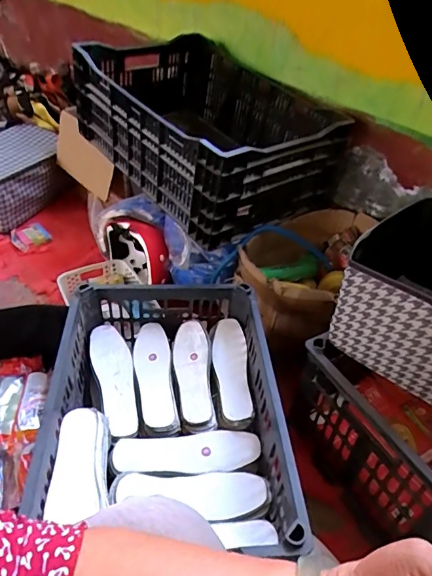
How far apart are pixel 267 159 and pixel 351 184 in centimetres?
37.3

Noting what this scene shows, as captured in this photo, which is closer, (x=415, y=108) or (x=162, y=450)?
(x=162, y=450)

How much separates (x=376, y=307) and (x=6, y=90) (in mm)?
1565

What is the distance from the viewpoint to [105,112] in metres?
1.16

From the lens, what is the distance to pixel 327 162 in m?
1.03

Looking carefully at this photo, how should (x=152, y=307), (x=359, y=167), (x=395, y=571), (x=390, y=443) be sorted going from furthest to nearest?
(x=359, y=167)
(x=152, y=307)
(x=390, y=443)
(x=395, y=571)

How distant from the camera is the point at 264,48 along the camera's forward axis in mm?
1182

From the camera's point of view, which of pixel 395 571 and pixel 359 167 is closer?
pixel 395 571

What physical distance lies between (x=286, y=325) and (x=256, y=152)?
375mm

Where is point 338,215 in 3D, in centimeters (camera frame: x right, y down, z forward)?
(31.6, -18.7, 112.2)

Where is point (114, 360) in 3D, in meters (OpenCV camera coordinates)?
(-0.195, 0.139, 0.829)

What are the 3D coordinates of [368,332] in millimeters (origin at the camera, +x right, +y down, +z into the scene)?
(240, 70, 678)

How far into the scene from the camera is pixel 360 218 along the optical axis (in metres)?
1.11

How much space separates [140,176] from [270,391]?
25.26 inches

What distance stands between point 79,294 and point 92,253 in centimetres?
60.3

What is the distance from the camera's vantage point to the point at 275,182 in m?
0.95

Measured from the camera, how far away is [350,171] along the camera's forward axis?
112.4cm

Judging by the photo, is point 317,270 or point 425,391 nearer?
point 425,391

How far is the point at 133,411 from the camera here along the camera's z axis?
0.75 metres

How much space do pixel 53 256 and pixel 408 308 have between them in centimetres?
107.8

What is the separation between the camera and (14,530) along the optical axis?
25.8 cm

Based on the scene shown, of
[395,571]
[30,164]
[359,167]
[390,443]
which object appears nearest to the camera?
[395,571]

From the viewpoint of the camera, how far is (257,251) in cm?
107.9
